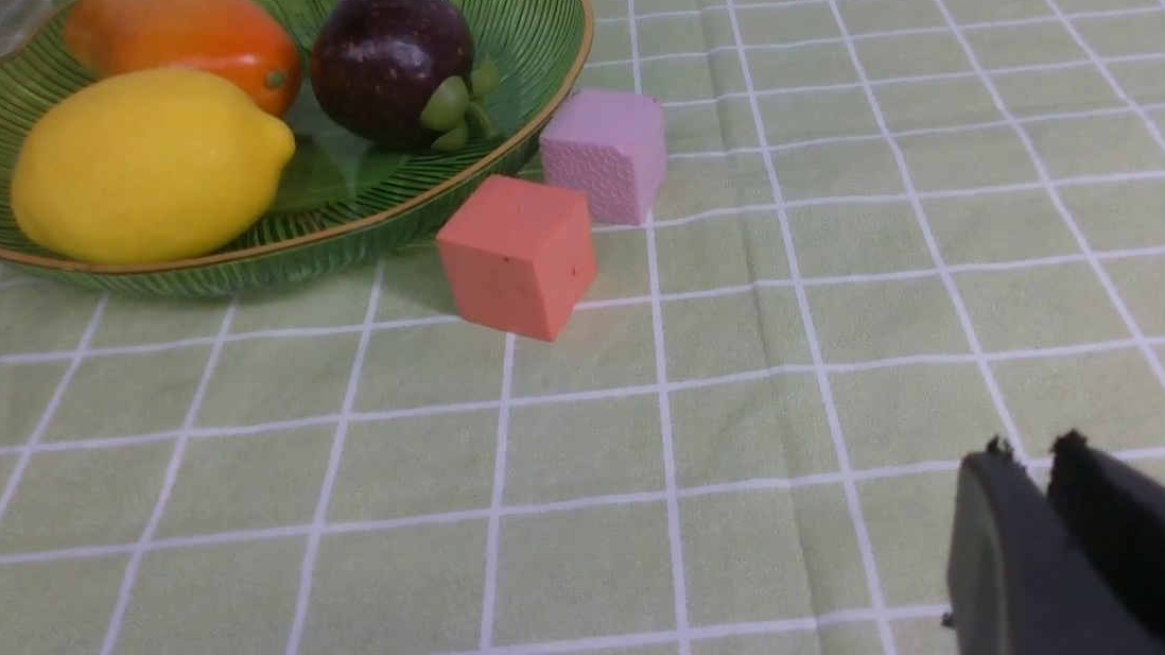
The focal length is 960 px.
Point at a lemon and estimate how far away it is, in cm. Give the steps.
Position in the image: (155, 154)
Edge pixels: (152, 70), (152, 262)
Span in pixels = 262 - 70 = 192 px
True span ~ 6.4 cm
Depth = focal length * true span / span in pixels = 960 * 6.4 / 192 = 32.0 cm
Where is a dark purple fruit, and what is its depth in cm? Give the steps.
Position in the image: (392, 56)
Edge pixels: (310, 62), (474, 62)
Span in pixels = 474 - 310 = 164 px
True span ~ 6.1 cm
Depth = focal length * true span / span in pixels = 960 * 6.1 / 164 = 35.7 cm
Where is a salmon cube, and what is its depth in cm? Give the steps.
Position in the image: (514, 239)
Edge pixels: (501, 331), (531, 182)
Span in pixels = sqrt((531 - 501)**2 + (331 - 182)**2) = 152 px
True span ~ 5.0 cm
Depth = focal length * true span / span in pixels = 960 * 5.0 / 152 = 31.6 cm
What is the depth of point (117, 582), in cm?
25.9
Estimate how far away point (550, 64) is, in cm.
40.9
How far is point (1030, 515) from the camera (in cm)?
9.8
